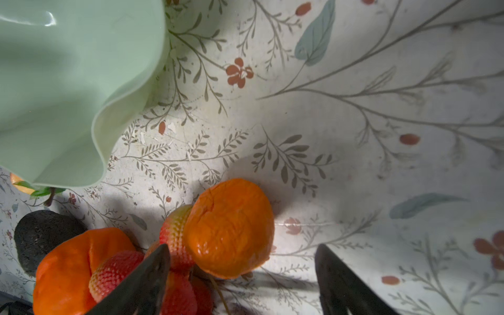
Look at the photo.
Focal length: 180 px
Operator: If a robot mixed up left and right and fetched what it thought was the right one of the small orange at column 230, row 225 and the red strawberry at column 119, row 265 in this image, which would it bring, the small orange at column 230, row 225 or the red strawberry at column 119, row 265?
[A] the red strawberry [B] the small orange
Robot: A
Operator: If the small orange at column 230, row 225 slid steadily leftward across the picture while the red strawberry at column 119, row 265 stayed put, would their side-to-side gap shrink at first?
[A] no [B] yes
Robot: B
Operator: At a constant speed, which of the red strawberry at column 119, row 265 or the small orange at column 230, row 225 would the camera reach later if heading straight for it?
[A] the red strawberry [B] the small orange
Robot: A
